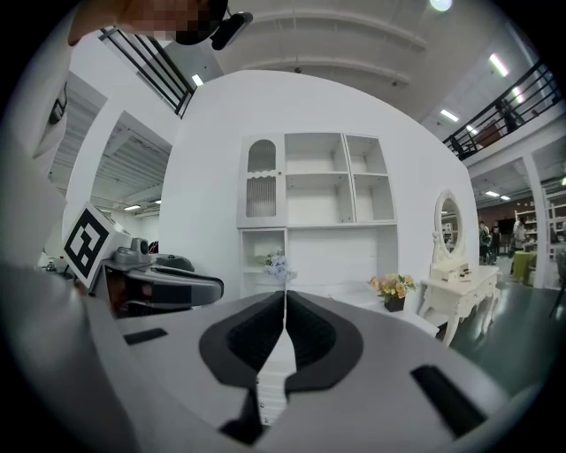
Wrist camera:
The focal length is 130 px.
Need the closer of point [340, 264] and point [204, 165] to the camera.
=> point [340, 264]
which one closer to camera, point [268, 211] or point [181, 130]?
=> point [268, 211]
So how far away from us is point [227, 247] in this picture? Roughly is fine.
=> approximately 41 inches
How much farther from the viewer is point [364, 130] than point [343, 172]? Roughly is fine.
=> approximately 9 inches
